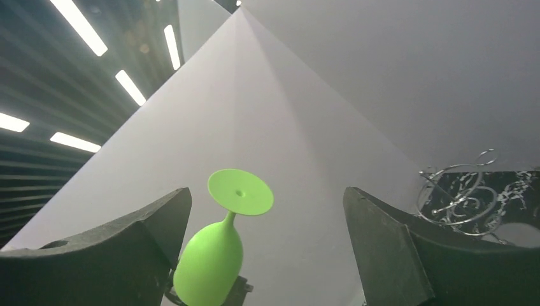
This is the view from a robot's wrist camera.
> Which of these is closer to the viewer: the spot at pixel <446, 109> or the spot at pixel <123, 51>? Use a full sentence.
From the camera's viewpoint, the closer of the spot at pixel <446, 109> and the spot at pixel <123, 51> is the spot at pixel <446, 109>.
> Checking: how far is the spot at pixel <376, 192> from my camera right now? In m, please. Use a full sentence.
The camera sees the spot at pixel <376, 192> at a depth of 1.038 meters.
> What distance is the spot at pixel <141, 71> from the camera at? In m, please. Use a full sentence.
The camera sees the spot at pixel <141, 71> at a depth of 3.212 meters.
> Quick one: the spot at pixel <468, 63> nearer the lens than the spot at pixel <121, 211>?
Yep
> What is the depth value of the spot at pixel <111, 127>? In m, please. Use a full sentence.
Along the camera's viewing axis, the spot at pixel <111, 127> is 3.444 meters out.
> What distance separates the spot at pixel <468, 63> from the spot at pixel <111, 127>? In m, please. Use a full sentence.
Going straight from the spot at pixel <468, 63> to the spot at pixel <111, 127> covers 3.742 meters.
